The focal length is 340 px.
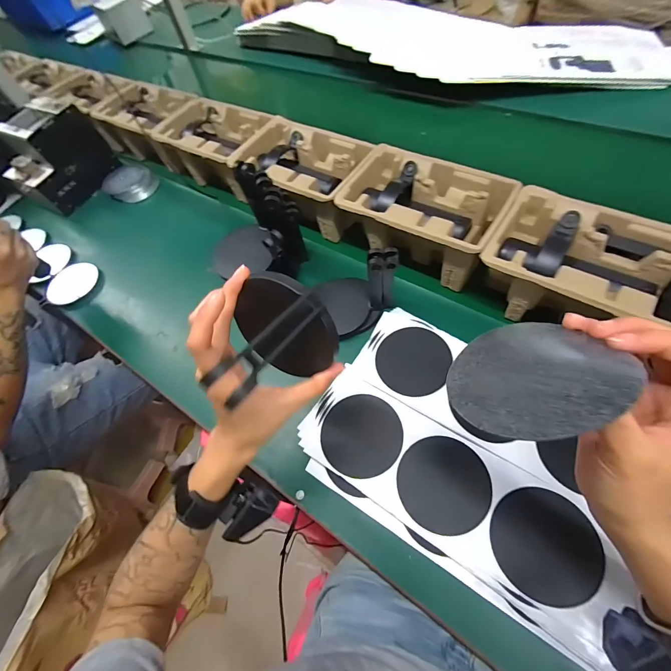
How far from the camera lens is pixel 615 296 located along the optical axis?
1.180ft

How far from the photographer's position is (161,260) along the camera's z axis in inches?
25.78

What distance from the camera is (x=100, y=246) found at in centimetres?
68.9

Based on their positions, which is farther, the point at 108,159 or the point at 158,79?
the point at 158,79

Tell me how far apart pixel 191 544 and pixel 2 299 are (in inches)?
18.83

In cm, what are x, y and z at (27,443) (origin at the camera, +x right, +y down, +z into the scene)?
(-60.2, 21.1, 65.6)

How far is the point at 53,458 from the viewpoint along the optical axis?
694 millimetres

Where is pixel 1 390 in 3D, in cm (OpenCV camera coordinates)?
(-51.1, 8.5, 51.3)

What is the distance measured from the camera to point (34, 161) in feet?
2.290

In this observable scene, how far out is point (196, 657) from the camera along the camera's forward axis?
89.5 centimetres

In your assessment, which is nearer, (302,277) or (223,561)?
(302,277)

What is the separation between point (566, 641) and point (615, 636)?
10.2cm

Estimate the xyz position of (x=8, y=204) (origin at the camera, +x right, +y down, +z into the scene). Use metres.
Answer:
(-0.778, -0.312, 0.798)

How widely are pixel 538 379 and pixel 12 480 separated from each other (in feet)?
2.989

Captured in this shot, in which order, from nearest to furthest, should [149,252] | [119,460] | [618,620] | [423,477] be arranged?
[618,620], [423,477], [149,252], [119,460]

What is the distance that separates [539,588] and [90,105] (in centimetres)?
114.9

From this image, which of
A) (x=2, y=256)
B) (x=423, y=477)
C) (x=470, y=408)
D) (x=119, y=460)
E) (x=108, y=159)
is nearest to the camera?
(x=470, y=408)

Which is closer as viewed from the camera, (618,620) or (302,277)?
(618,620)

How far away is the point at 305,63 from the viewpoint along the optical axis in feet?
3.358

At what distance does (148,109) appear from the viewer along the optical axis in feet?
2.523

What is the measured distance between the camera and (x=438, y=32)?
0.826m

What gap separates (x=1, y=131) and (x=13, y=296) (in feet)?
1.395

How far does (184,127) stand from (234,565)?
113.0cm
